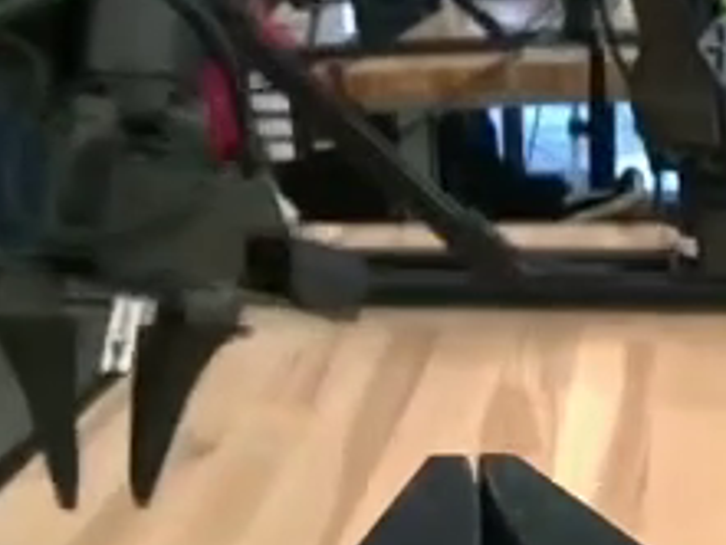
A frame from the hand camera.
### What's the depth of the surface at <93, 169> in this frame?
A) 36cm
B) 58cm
A

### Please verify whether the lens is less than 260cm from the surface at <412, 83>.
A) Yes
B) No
A

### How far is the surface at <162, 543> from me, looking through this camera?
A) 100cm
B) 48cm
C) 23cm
B

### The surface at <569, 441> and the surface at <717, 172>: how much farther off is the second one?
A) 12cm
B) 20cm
A

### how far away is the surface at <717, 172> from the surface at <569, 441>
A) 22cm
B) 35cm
A

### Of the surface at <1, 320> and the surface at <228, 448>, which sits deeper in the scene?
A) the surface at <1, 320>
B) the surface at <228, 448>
B

